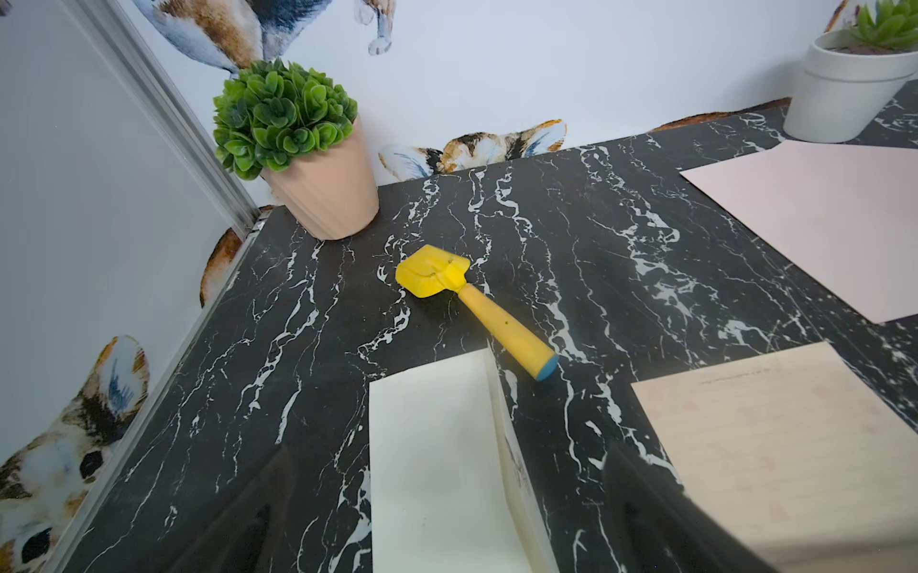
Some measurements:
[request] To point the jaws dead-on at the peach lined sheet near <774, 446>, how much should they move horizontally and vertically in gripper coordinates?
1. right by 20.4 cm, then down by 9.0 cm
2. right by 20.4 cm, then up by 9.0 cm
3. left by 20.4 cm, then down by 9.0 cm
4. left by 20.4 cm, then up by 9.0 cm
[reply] 1. right by 20.4 cm, then down by 9.0 cm
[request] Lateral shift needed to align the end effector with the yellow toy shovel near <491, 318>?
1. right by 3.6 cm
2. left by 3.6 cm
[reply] 1. right by 3.6 cm
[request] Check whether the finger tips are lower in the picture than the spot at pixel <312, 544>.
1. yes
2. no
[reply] 2. no
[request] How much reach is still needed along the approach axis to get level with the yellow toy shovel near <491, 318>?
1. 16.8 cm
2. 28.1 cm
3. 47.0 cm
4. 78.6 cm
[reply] 1. 16.8 cm
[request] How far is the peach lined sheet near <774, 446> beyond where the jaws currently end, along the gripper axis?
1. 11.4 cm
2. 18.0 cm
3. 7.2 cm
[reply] 3. 7.2 cm
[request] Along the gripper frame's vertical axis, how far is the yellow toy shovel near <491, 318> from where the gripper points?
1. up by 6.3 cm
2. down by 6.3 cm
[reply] 2. down by 6.3 cm
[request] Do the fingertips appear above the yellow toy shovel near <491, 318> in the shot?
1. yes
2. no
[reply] 2. no
